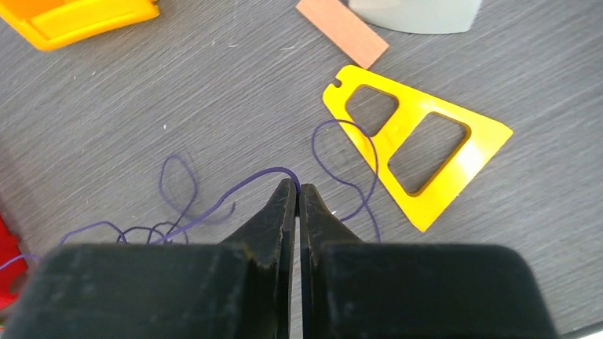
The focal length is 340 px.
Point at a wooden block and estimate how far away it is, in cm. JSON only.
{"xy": [319, 5], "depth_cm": 26.0}
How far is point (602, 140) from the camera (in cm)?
23.7
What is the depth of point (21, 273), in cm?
34.0
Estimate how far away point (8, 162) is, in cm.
34.7
